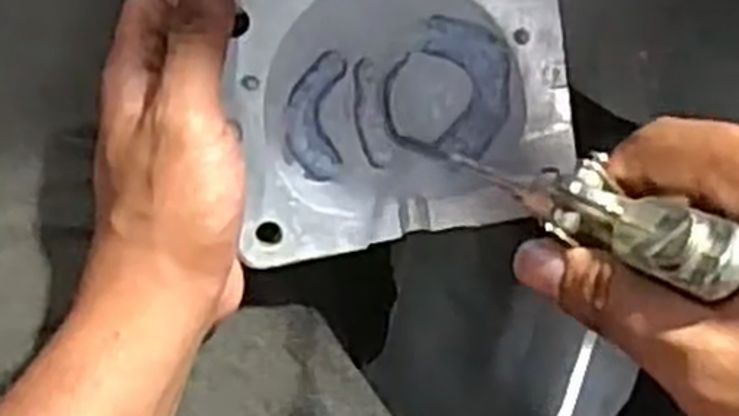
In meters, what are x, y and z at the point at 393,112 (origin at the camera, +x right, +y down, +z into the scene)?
(0.009, -0.037, 0.411)

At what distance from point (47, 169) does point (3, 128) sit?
30 millimetres

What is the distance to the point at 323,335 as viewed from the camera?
464 millimetres

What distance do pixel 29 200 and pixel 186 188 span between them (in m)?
0.09

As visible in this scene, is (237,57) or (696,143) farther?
(237,57)

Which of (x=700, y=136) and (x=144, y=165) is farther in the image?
(x=144, y=165)

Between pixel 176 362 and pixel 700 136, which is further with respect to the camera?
pixel 176 362

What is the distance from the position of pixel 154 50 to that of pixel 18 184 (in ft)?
0.28

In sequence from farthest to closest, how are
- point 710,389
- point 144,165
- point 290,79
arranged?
point 290,79 → point 144,165 → point 710,389

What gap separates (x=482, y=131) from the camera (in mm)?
417

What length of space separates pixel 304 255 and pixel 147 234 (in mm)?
68

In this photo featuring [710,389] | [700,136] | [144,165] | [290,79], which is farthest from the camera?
[290,79]

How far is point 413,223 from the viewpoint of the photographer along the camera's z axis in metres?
0.42

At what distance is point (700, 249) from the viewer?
0.23 m

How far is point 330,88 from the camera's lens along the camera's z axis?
406 millimetres

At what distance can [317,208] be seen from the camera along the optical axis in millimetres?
411

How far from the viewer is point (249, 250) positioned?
41.0cm

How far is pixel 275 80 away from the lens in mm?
399

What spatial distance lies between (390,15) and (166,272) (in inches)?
5.01

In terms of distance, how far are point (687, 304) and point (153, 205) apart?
0.644ft

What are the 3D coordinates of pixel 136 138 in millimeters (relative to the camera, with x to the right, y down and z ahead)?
(-80, -24, 366)

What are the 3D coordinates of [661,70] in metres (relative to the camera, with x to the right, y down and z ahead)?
(0.281, -0.132, 1.003)

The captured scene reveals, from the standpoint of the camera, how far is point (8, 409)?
351 mm
